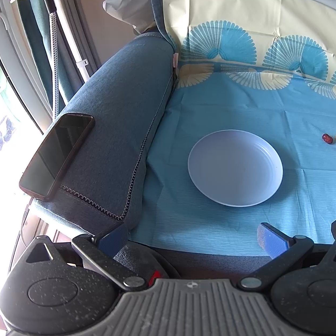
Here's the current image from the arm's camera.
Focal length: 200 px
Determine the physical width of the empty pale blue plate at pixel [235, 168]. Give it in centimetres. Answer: 19.8
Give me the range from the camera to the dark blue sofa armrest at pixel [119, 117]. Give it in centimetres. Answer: 34.9
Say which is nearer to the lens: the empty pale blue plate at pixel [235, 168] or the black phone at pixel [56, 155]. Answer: black phone
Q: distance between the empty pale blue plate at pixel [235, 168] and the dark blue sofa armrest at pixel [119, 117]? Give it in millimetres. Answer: 257
